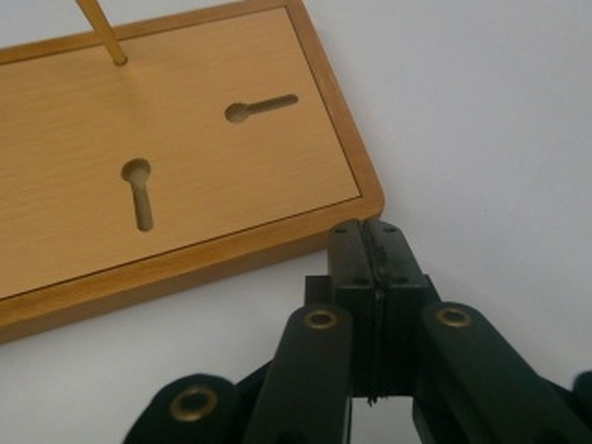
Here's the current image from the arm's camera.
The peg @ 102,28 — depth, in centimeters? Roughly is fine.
17 cm
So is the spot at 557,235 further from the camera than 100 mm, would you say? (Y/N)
Y
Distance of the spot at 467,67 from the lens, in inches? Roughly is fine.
8 in
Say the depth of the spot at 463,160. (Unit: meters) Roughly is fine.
0.18 m
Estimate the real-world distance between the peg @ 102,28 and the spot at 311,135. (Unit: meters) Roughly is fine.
0.10 m
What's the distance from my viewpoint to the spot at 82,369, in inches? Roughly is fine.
6 in
